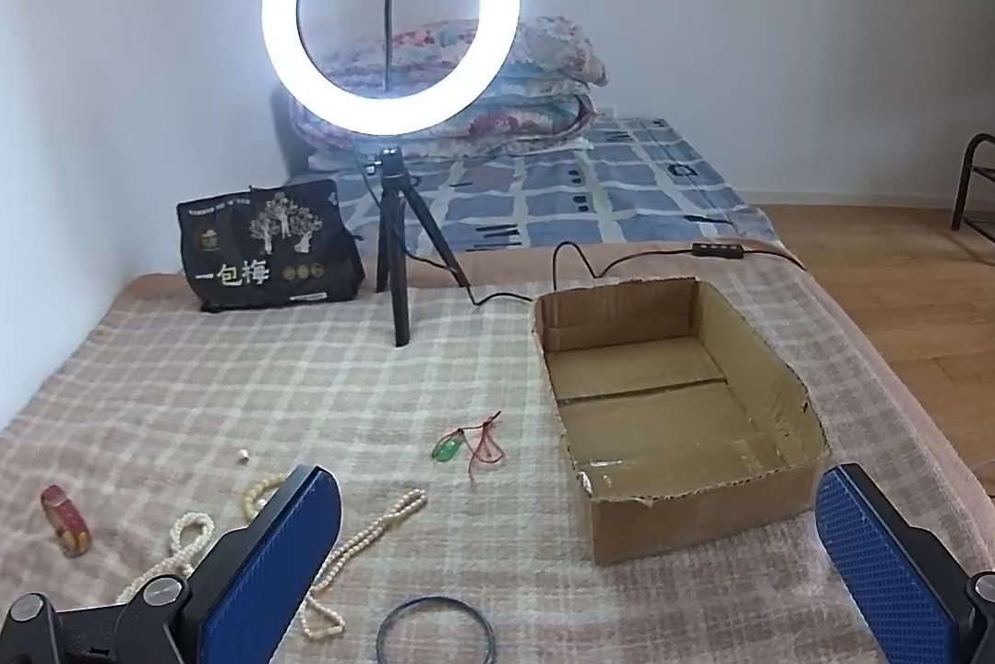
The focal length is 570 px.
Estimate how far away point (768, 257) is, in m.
0.731
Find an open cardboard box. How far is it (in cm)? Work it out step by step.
Position in the image: (682, 411)
Edges: (563, 433), (799, 378)
Span in the image = √((799 − 563)² + (433 − 378)²) = 242 px
Physical span ≈ 18.6 cm
Depth = focal length × physical span ÷ span in the image = 570 × 18.6 ÷ 242 = 43.8 cm
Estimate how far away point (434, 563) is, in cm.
32.9
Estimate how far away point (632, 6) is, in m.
1.550
